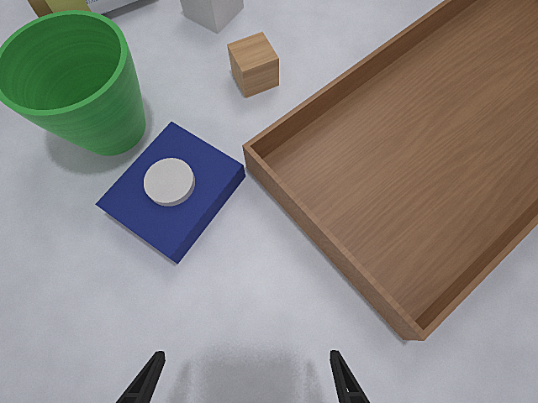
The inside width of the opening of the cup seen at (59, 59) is 3 inches.
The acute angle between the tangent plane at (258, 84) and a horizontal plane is 90°.
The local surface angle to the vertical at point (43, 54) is 9°.
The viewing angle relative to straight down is 22°.
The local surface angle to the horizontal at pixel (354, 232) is 0°.
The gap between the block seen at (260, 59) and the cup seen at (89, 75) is 3 inches.
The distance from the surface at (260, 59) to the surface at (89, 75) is 5 inches.
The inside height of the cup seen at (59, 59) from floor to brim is 3 inches.
